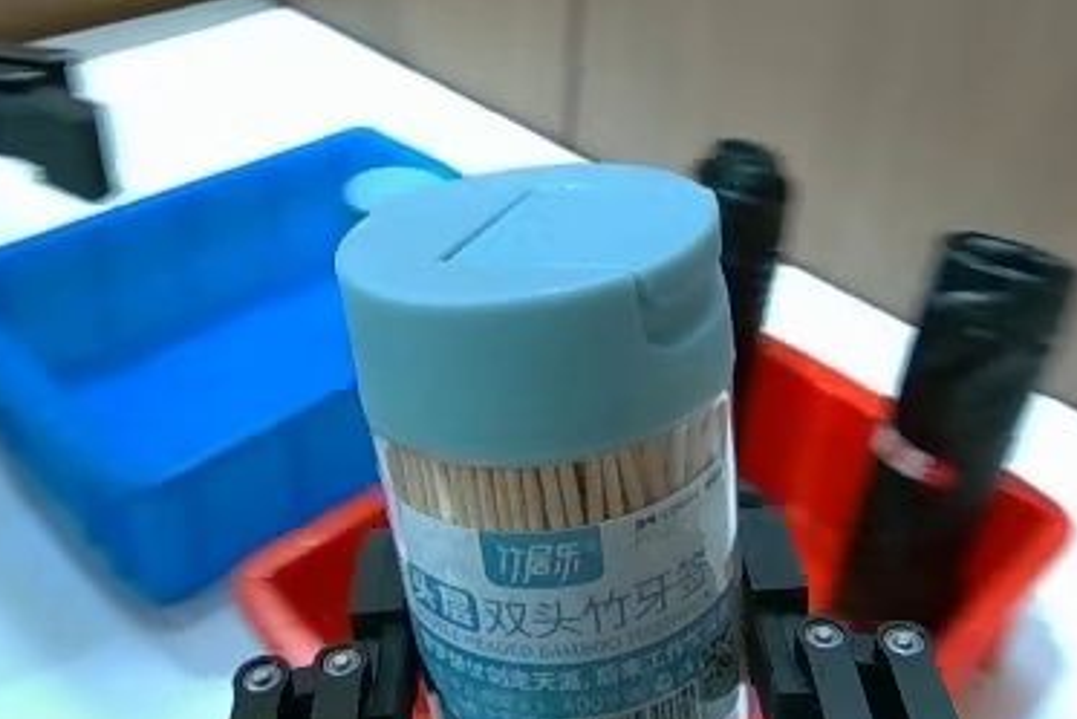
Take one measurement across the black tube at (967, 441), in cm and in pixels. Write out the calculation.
Real size ≈ 3.7 cm
Endpoints: (896, 418), (1006, 454)
Size in pixels = √((1006 − 896)² + (454 − 418)²) = 116 px
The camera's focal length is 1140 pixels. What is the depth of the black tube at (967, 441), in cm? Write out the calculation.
Distance = focal length × real size / size in pixels = 1140 × 3.7 / 116 = 36.4 cm
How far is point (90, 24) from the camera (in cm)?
90.7
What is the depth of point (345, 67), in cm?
86.3
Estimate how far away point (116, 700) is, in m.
0.391
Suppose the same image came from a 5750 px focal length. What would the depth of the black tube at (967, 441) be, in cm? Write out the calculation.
Distance = focal length × real size / size in pixels = 5750 × 3.7 / 116 = 183.4 cm
